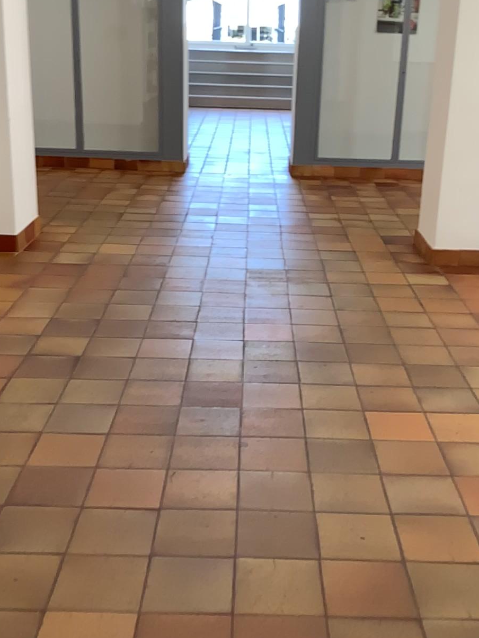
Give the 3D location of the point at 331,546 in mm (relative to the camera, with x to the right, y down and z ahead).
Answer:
(286, 704, 2654)

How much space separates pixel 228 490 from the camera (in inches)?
116

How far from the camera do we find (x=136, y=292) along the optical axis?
4906mm

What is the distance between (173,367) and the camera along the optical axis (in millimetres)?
3923

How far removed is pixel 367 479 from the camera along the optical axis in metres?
3.03

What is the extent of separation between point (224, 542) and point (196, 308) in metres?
2.16

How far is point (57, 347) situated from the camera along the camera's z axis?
13.5 ft

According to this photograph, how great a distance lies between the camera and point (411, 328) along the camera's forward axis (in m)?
4.44

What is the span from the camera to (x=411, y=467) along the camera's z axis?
311 cm

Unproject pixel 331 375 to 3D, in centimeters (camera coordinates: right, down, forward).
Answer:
(42, 26, 386)

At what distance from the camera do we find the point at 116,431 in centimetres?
333

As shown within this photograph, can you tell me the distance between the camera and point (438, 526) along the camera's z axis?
109 inches

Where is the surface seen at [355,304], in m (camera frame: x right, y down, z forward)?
(0.66, -0.08, 4.79)
